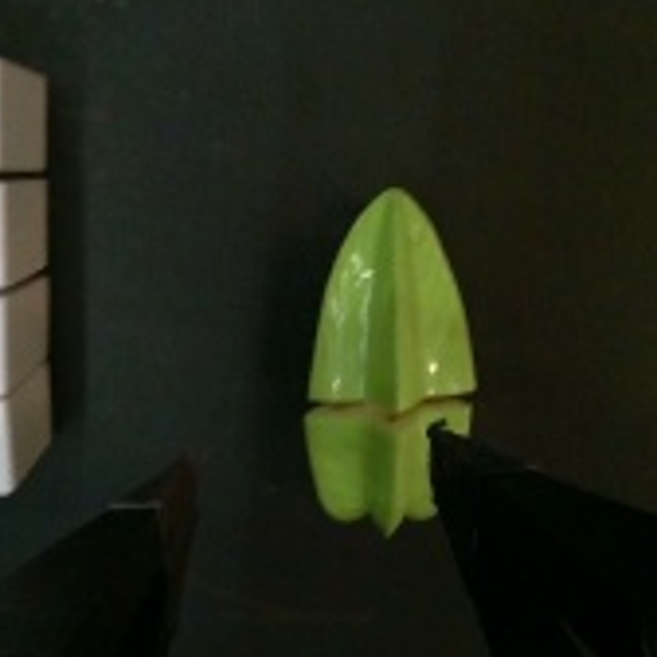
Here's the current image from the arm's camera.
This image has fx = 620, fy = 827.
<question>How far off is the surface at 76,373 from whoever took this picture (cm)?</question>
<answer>Its depth is about 21.9 cm.</answer>
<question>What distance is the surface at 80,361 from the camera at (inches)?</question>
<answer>Estimated at 8.6 in.</answer>
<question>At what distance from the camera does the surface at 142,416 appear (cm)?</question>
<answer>Around 22.3 cm.</answer>
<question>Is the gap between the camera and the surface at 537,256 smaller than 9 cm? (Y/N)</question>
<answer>N</answer>
